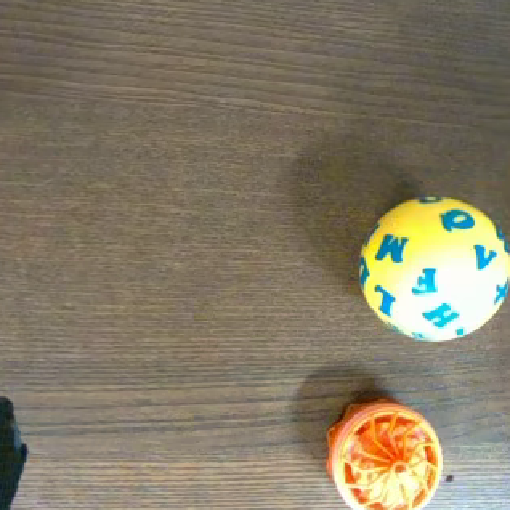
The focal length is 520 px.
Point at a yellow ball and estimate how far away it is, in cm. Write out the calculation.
Location: (437, 263)
Edges: (435, 198), (435, 340)
Apparent size = 340 - 198 = 142 px
True size ~ 6.1 cm
Distance from the camera = focal length * true size / apparent size = 520 * 6.1 / 142 = 22.3 cm
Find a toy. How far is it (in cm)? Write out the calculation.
Location: (384, 440)
Edges: (327, 461), (441, 461)
Apparent size = 441 - 327 = 114 px
True size ~ 5.3 cm
Distance from the camera = focal length * true size / apparent size = 520 * 5.3 / 114 = 24.2 cm
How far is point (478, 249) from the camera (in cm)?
21.2
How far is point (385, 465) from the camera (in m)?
0.235
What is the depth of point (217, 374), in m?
0.256
